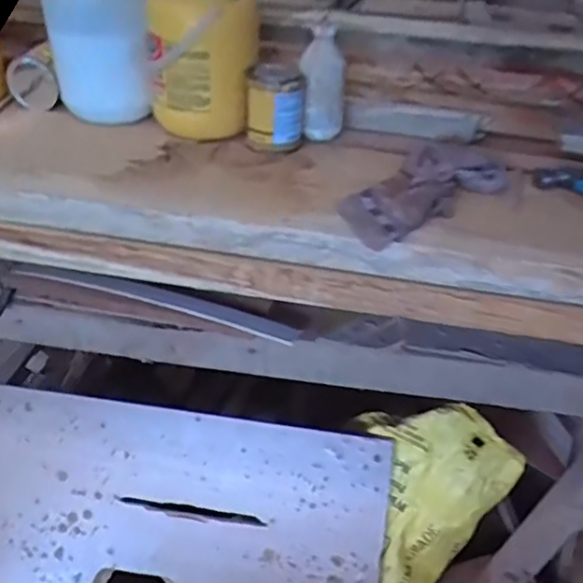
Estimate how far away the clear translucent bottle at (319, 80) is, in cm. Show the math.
Edges: (322, 21), (322, 141)
True size ≈ 18.4 cm
Size in pixels = 141 - 21 = 120 px
Focal length ≈ 580 px
Distance = focal length * true size / size in pixels = 580 * 18.4 / 120 = 88.9 cm
